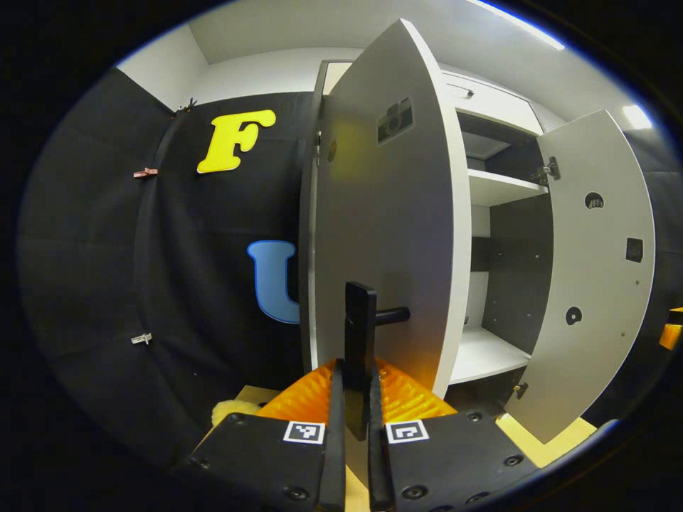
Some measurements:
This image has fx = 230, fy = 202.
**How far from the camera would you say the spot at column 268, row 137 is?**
Roughly 27.2 cm

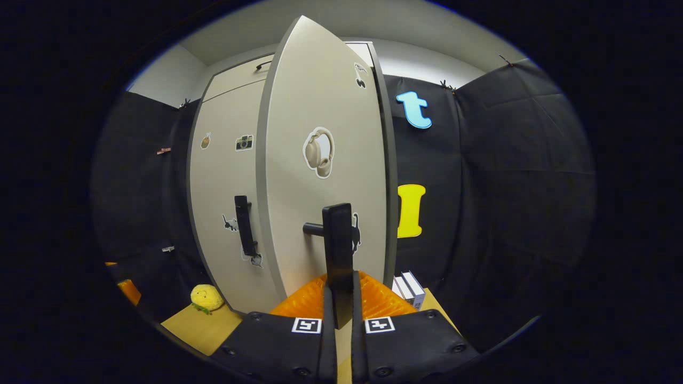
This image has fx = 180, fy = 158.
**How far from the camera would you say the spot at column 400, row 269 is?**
Roughly 79.9 cm

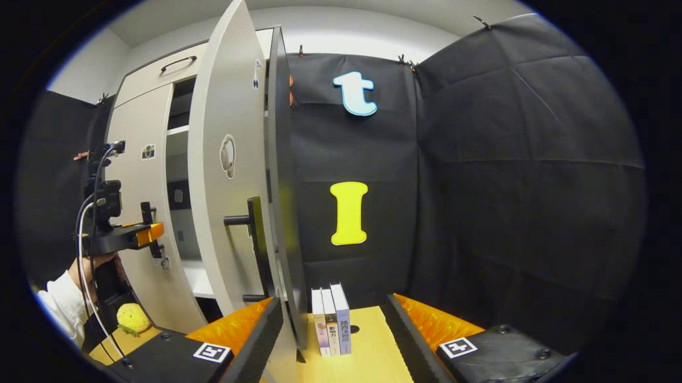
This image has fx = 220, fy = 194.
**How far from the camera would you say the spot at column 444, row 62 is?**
Roughly 69.6 cm

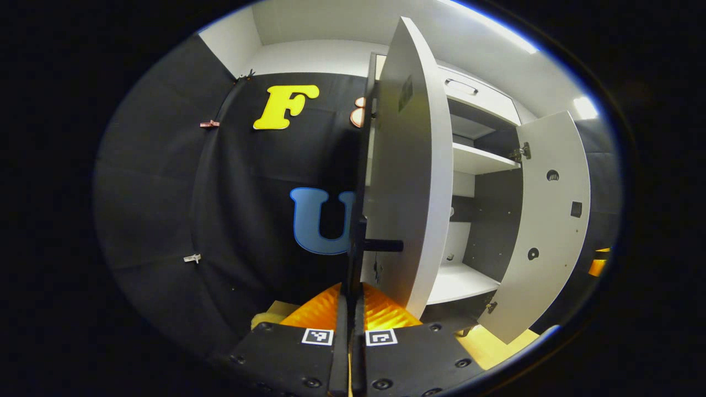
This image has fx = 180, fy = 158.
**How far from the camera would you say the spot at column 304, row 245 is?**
Roughly 27.2 cm

